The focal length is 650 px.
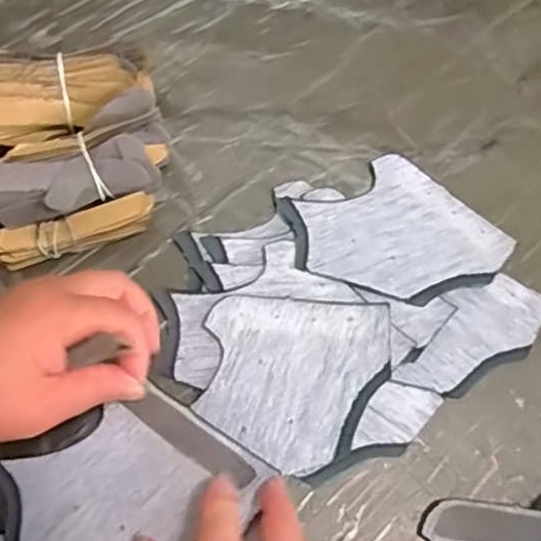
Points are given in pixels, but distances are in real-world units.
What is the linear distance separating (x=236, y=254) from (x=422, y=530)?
0.186 meters

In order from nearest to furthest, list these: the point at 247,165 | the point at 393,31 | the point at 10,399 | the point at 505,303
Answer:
the point at 10,399 < the point at 505,303 < the point at 247,165 < the point at 393,31

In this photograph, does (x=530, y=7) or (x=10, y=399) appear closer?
(x=10, y=399)

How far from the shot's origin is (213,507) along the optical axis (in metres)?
0.305

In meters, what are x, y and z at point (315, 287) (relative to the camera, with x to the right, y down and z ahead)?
(0.027, 0.010, 0.388)

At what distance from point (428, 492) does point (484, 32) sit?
0.331 metres

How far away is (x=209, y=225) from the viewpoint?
419mm

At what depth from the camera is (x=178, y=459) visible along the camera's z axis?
0.349 m

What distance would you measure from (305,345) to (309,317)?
0.016 metres

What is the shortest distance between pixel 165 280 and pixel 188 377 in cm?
6.2

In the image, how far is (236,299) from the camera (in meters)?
0.384

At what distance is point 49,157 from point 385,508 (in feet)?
0.900

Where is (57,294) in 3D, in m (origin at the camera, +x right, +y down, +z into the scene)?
(-0.103, 0.012, 0.318)

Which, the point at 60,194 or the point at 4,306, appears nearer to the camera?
the point at 4,306

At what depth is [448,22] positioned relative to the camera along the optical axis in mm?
484

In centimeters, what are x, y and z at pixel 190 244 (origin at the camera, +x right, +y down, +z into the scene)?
(-5.0, -1.6, 40.9)

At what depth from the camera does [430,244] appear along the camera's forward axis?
0.409 metres

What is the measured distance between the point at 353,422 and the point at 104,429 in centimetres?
13.4

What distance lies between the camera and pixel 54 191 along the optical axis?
1.239ft

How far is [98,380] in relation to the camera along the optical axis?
0.328 m

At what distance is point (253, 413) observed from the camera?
368 millimetres

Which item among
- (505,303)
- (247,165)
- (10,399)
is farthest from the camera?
(247,165)

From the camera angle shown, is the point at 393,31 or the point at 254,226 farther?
the point at 393,31
